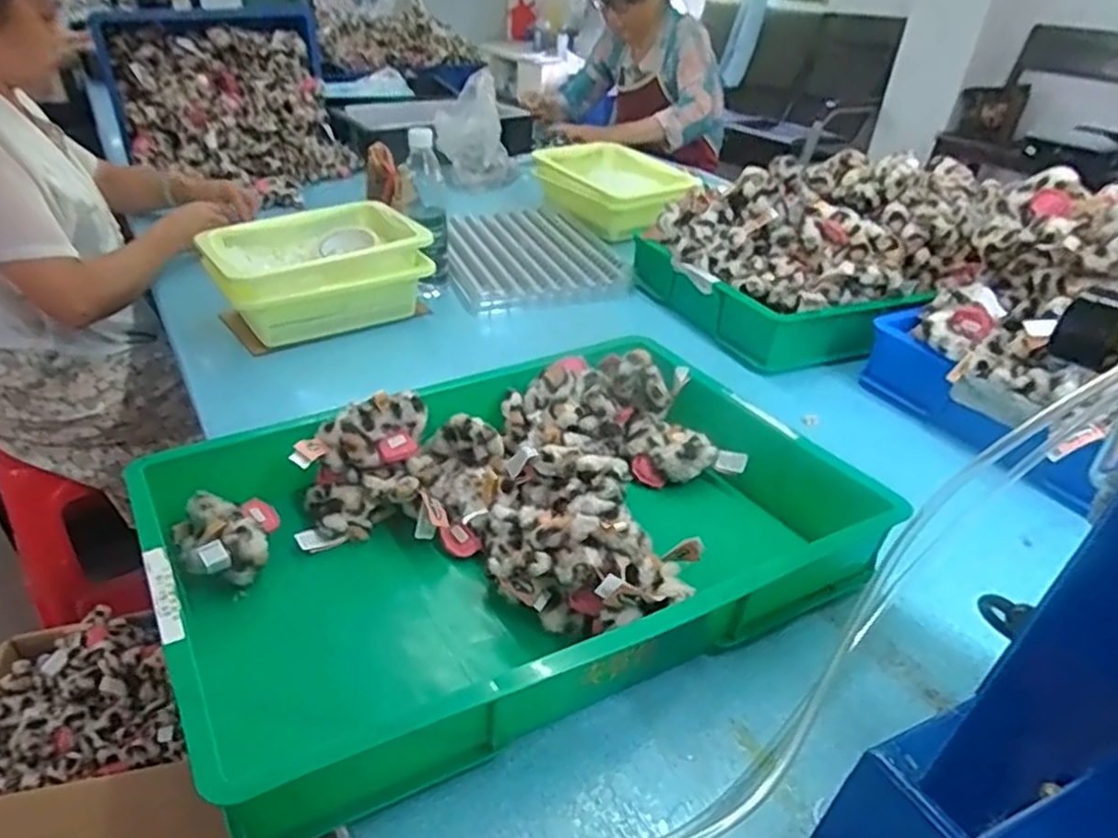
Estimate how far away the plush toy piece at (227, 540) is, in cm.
60.7
